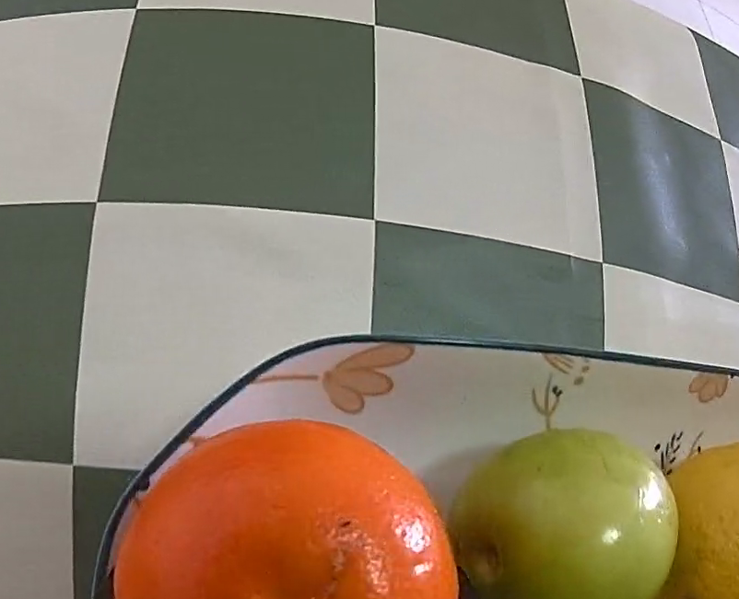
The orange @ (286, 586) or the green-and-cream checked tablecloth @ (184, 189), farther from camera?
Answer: The green-and-cream checked tablecloth
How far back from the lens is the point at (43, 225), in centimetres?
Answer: Around 14.2 centimeters
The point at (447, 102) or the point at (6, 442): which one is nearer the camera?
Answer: The point at (6, 442)
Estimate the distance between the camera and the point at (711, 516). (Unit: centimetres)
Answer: Around 11.9 centimeters
